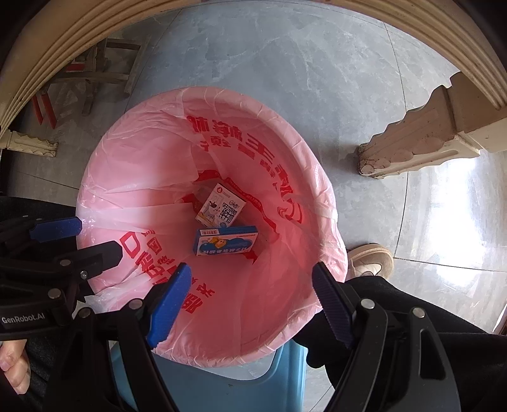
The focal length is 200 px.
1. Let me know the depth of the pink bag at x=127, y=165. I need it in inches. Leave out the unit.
7.4
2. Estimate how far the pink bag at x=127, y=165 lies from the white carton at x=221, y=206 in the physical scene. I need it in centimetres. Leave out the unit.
19.4
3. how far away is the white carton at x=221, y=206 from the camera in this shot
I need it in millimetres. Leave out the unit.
355
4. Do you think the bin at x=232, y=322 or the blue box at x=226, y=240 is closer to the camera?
bin
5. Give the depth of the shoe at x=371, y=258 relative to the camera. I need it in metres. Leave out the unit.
0.319
